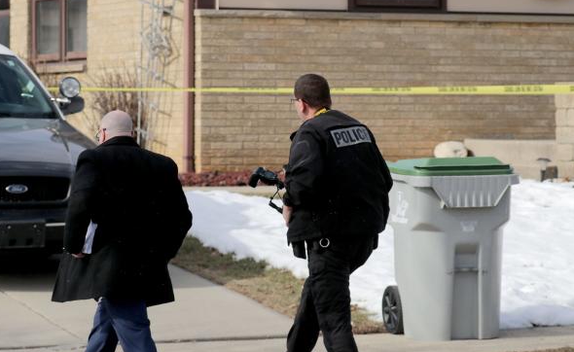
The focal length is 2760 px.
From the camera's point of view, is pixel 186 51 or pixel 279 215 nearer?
pixel 279 215

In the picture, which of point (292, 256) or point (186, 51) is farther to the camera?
point (186, 51)

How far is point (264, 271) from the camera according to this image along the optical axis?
21.5 m

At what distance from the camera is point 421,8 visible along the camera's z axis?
33.8 meters

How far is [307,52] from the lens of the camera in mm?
33164

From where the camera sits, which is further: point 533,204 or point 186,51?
point 186,51

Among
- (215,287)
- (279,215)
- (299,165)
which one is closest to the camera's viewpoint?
(299,165)

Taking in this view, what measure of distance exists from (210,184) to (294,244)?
58.7ft

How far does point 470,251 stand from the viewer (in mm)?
16981

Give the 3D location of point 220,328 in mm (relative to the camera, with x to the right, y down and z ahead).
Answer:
(-427, 974, 17667)

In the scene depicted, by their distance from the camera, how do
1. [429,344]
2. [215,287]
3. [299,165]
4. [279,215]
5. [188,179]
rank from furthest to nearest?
[188,179], [279,215], [215,287], [429,344], [299,165]

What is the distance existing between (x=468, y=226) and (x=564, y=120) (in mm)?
13192

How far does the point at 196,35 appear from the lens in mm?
32681

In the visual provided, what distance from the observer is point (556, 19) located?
114ft

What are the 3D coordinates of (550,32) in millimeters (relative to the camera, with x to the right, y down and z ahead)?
(3303, -1801, 34697)

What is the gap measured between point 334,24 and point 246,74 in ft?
4.07

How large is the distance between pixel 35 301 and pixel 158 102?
15.2 m

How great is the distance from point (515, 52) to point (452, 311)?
58.0 feet

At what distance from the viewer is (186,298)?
19.6 m

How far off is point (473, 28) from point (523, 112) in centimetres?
144

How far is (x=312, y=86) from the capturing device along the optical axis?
1360 cm

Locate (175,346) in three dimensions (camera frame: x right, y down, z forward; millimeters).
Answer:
(-670, 1027, 16601)

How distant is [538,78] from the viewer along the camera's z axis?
114ft
